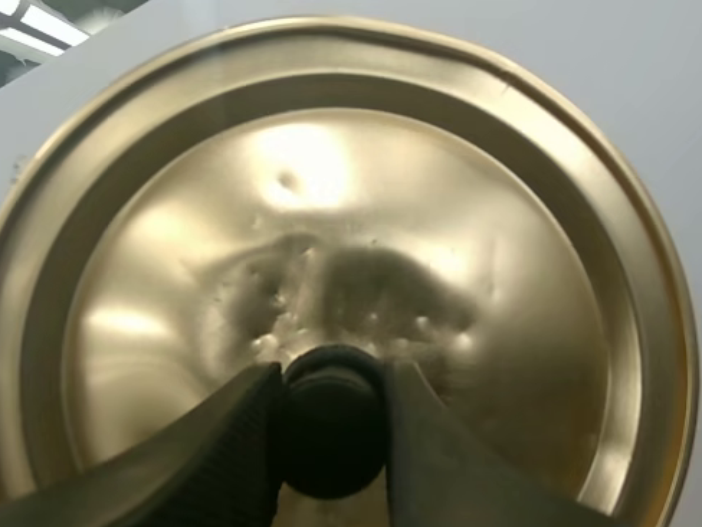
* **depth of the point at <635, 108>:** 379 mm
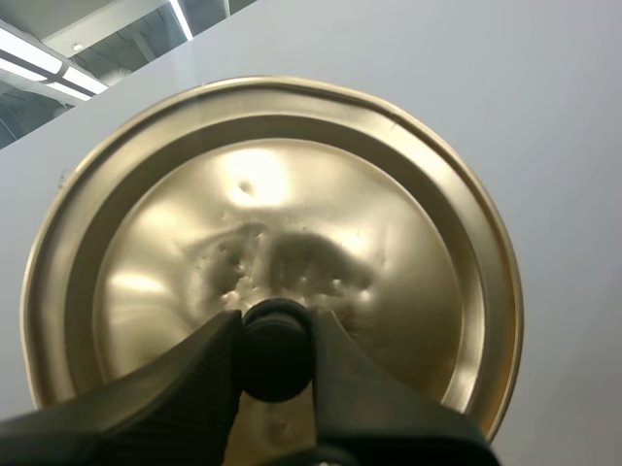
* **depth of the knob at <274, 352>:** 115 mm
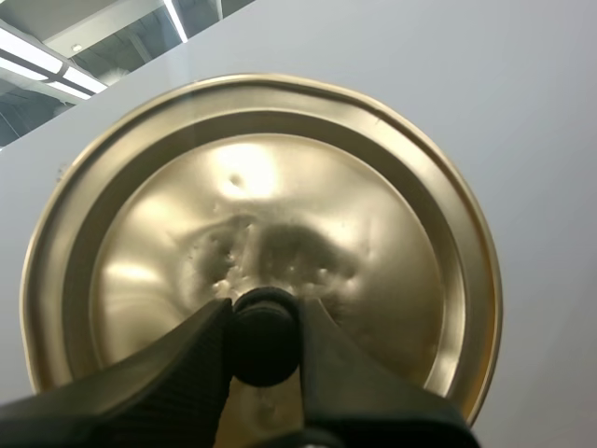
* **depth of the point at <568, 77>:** 396 mm
